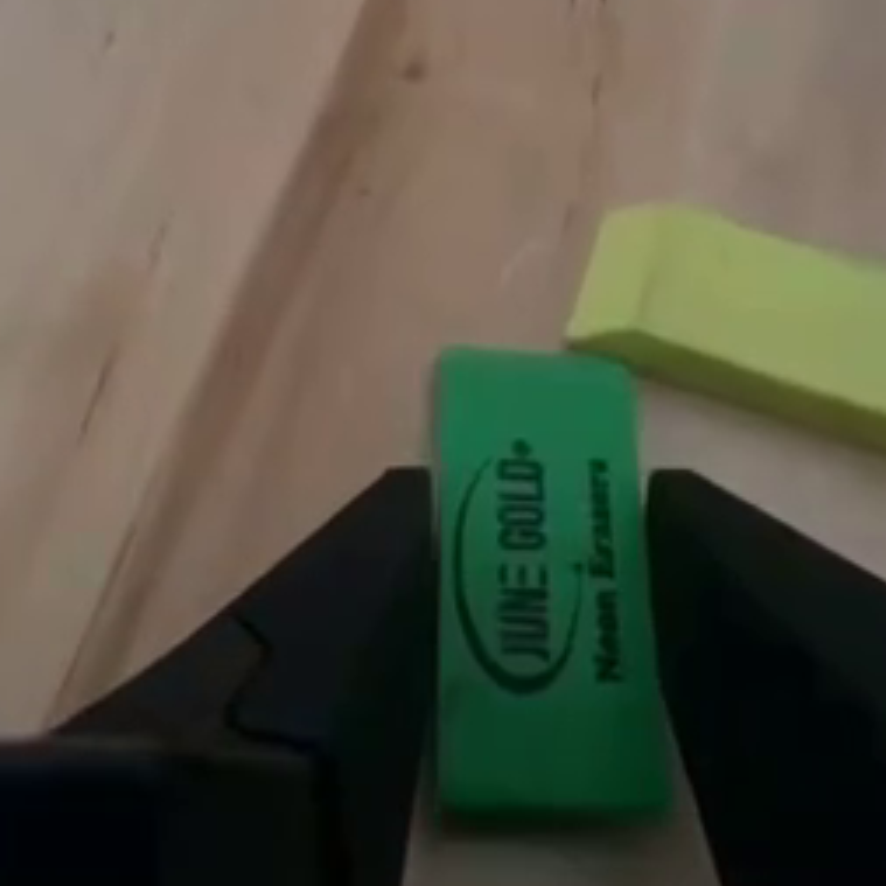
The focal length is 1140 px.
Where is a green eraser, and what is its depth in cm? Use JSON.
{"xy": [548, 579], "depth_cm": 10.7}
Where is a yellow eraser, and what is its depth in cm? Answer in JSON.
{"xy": [810, 337], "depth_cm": 12.8}
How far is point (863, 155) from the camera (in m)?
0.154
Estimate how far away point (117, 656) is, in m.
0.106
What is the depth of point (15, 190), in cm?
13.5
